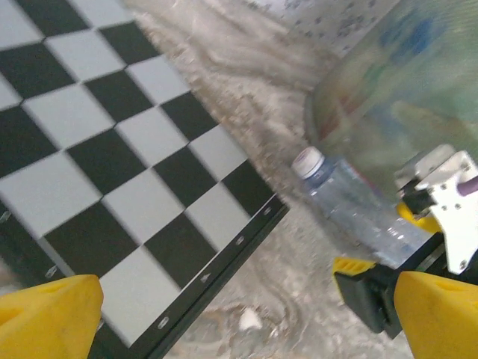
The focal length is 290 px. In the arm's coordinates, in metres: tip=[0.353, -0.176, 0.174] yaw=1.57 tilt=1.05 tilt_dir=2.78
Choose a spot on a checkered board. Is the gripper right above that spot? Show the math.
Checkered board: at (127, 188)
Going straight down, the gripper lands at: (151, 313)
Gap right in the image ≈ -0.028 m
Gap up in the image ≈ 0.076 m
Image right, in the arm's axes = (cos(yaw), sin(yaw)) = (cos(1.57), sin(1.57)) = (0.001, 1.000)
Image up, in the arm's axes = (-sin(yaw), cos(yaw)) = (-1.000, 0.001)
Move = gap right * image right + gap up * image up = -0.028 * (0.001, 1.000) + 0.076 * (-1.000, 0.001) = (-0.076, -0.028) m
New position = tip + move = (0.353, -0.176) + (-0.076, -0.028) = (0.277, -0.204) m
Distance to move = sqrt((-0.076)^2 + (-0.028)^2) = 0.081 m
Lined up (within 0.02 m)? 0.081 >= 0.02, so no
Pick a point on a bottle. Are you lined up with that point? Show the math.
Bottle: at (336, 190)
Going straight down, the gripper lands at: (151, 313)
Gap right in the image ≈ 0.175 m
Gap up in the image ≈ 0.125 m
Image right, in the arm's axes = (cos(yaw), sin(yaw)) = (cos(1.57), sin(1.57)) = (0.001, 1.000)
Image up, in the arm's axes = (-sin(yaw), cos(yaw)) = (-1.000, 0.001)
Move = gap right * image right + gap up * image up = 0.175 * (0.001, 1.000) + 0.125 * (-1.000, 0.001) = (-0.125, 0.175) m
New position = tip + move = (0.353, -0.176) + (-0.125, 0.175) = (0.228, -0.001) m
Distance to move = sqrt((-0.125)^2 + 0.175^2) = 0.215 m
Lined up (within 0.02 m)? 0.215 >= 0.02, so no
